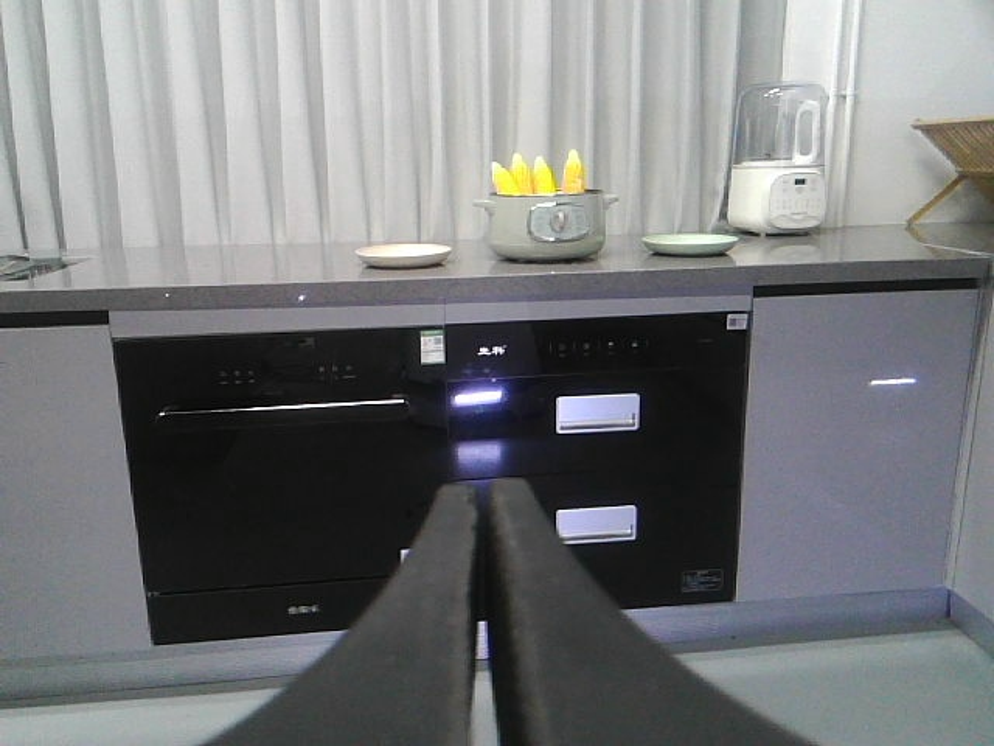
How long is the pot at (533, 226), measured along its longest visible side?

0.22 metres

